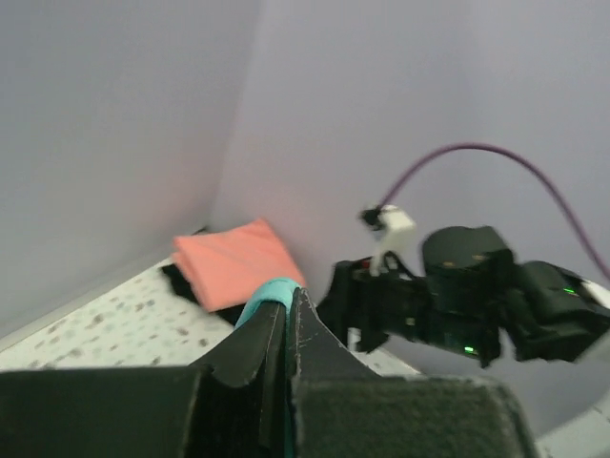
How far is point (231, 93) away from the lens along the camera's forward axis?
2.612ft

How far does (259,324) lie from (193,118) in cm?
71.2

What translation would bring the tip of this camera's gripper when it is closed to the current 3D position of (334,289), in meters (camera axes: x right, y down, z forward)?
(0.032, 0.035, 0.235)

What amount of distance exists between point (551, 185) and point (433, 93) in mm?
260

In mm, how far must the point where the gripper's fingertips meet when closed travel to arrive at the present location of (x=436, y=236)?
205

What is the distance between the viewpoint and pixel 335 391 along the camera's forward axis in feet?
0.107

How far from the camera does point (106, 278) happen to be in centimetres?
73.1

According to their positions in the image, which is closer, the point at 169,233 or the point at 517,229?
the point at 517,229

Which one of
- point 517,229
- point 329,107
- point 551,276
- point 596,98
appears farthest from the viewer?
point 329,107

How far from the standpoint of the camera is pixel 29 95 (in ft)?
1.450

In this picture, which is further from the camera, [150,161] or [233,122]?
[233,122]

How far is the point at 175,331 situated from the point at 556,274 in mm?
618

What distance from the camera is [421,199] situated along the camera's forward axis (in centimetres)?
74.6

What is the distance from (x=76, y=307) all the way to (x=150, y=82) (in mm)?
417

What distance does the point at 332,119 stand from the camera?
770 millimetres

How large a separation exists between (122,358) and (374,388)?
0.695 meters

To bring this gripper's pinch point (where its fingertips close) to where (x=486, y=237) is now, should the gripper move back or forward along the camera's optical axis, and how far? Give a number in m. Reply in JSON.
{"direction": "forward", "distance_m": 0.152}

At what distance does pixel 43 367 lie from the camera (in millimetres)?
560

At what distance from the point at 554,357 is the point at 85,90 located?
0.621 meters

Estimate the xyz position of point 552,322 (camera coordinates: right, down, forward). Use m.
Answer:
(0.194, 0.072, 0.296)

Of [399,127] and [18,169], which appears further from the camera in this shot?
[399,127]

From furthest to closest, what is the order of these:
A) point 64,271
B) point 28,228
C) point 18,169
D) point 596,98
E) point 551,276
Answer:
point 64,271 → point 596,98 → point 28,228 → point 18,169 → point 551,276

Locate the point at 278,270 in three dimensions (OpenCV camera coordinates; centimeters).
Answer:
(-7.4, 8.8, 85.7)

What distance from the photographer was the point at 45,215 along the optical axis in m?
0.546

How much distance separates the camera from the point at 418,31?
0.645 metres

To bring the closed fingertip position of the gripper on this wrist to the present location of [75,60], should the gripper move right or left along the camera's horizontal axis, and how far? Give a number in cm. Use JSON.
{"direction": "left", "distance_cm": 29.2}

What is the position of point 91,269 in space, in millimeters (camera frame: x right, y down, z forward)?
(-413, 70, 691)
